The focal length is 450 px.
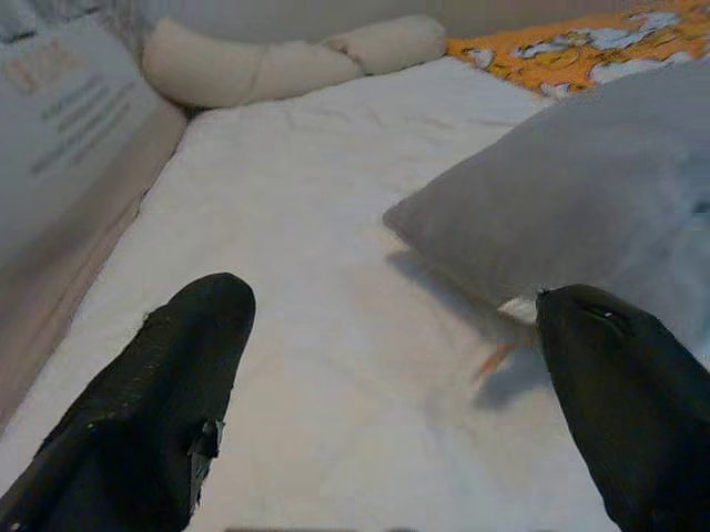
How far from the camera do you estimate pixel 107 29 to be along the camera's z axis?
2.850ft

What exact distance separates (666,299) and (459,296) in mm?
183

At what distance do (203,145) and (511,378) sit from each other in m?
0.76

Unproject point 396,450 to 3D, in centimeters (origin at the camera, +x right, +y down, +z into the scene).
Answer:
(2.4, 12.4, 30.9)

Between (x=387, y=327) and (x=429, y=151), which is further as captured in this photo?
(x=429, y=151)

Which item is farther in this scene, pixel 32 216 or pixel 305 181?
pixel 305 181

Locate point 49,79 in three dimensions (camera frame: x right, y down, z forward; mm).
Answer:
(-439, -267, 638)

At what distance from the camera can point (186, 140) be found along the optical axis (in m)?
0.93

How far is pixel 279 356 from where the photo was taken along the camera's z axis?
39.0 cm

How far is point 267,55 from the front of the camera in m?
1.09

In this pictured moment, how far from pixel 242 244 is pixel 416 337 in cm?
27.2

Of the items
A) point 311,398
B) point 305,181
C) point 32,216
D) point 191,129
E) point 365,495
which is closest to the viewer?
point 365,495

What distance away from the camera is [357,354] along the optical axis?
0.38 metres

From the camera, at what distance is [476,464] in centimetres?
29.7

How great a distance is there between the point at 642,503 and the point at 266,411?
0.31 m

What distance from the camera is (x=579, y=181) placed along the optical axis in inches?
11.73

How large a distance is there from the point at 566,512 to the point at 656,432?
25.7 centimetres

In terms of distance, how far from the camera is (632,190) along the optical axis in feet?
0.90

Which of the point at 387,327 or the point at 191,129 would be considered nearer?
the point at 387,327

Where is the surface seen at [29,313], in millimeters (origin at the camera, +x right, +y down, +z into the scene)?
(-348, 47, 475)

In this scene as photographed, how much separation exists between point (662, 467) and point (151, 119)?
38.44 inches

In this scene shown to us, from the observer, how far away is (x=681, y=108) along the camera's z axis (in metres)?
0.32

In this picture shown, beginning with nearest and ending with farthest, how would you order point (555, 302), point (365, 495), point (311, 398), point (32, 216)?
point (555, 302), point (365, 495), point (311, 398), point (32, 216)
